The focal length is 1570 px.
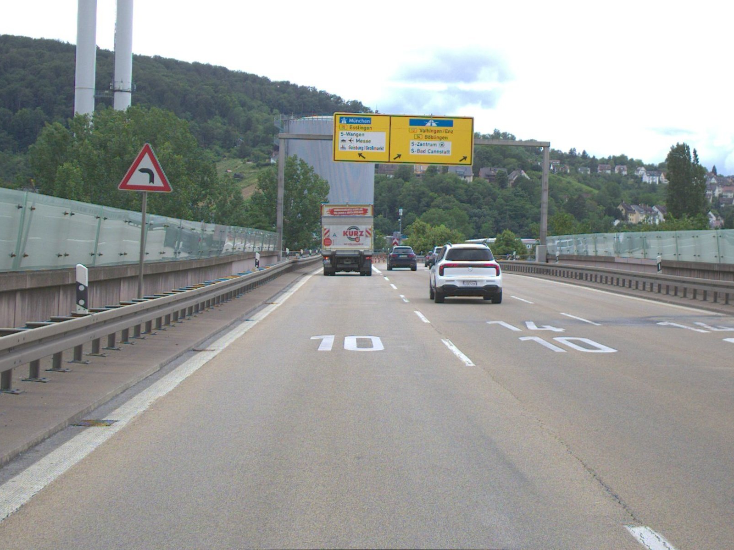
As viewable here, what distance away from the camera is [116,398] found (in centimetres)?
1529

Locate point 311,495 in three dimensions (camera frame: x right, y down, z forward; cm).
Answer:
(-35, 137, 984)

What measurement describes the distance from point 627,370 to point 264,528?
12.1 metres

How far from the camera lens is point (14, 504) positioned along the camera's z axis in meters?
9.38

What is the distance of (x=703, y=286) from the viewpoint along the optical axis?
147 ft

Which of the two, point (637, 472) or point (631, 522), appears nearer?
point (631, 522)

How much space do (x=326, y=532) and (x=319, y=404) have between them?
276 inches

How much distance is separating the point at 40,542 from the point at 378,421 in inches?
245

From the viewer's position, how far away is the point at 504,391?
17123 mm

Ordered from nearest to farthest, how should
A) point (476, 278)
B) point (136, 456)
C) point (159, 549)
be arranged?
point (159, 549), point (136, 456), point (476, 278)

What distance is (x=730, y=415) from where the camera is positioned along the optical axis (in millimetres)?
14843

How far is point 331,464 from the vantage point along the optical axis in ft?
36.8

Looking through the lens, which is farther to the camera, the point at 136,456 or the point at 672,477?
the point at 136,456

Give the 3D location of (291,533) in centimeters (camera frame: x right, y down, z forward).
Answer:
(-41, 139, 848)

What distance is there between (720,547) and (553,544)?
2.86 ft

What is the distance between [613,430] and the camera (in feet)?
44.4

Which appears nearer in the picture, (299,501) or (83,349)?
(299,501)

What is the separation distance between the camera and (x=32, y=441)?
1180 cm

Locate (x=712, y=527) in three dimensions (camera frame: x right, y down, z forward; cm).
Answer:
(193, 140, 879)

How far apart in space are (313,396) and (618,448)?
4.73 m

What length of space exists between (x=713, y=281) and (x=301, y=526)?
3622 cm

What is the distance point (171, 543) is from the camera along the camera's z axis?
8.23m

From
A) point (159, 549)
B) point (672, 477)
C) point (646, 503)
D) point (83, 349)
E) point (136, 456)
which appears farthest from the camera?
point (83, 349)
